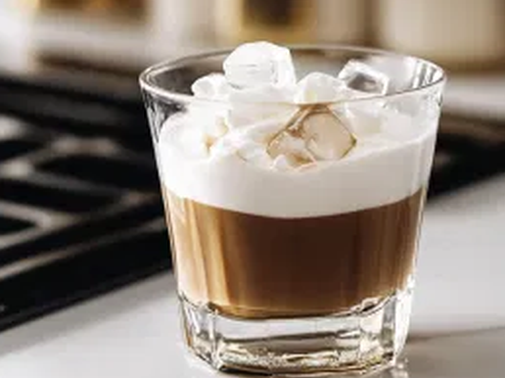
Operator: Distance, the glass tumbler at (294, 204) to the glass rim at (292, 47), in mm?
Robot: 103 mm
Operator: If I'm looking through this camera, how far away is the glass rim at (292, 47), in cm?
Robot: 97.5 cm
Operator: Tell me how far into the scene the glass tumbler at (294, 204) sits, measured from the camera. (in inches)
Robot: 34.8 in
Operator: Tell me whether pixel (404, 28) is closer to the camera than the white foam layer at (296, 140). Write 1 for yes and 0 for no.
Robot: 0
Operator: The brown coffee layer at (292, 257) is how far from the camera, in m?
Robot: 0.887 m
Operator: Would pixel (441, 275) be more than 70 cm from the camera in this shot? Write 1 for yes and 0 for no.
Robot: 1
